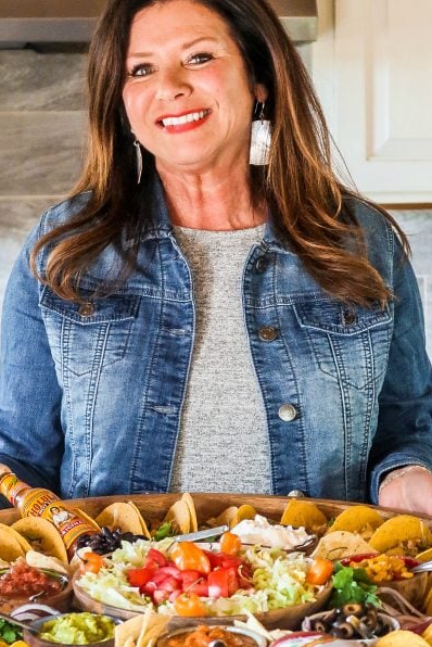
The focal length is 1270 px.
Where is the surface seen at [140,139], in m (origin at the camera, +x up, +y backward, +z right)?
(0.25, -1.72, -0.10)

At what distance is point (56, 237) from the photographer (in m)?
1.75

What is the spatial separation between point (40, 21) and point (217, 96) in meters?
0.79

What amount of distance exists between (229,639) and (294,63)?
3.26 ft

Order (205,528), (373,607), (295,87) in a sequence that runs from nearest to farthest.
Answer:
(373,607), (205,528), (295,87)

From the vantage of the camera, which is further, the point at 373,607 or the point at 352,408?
the point at 352,408

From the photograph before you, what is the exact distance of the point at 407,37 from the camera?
251cm

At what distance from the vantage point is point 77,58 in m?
2.83

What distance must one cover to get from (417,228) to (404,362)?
1147mm

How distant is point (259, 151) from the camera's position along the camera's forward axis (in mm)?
1819

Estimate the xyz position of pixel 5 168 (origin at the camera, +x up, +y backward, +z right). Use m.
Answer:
(0.35, -2.86, -0.47)

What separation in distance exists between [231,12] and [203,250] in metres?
0.33

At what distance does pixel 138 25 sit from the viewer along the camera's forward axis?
1744mm

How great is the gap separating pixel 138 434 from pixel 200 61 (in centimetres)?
51

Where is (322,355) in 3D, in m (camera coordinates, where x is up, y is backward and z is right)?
(-0.04, -1.72, 0.14)

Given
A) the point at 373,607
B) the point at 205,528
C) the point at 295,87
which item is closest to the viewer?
the point at 373,607

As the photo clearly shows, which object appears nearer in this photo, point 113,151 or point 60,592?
point 60,592

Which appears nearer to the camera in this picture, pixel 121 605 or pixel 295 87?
pixel 121 605

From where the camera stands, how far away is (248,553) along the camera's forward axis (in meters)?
1.28

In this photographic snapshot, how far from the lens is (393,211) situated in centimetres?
283

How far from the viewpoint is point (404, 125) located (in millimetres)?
2523

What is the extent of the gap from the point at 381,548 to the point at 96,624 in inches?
15.7

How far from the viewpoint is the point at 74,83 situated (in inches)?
112
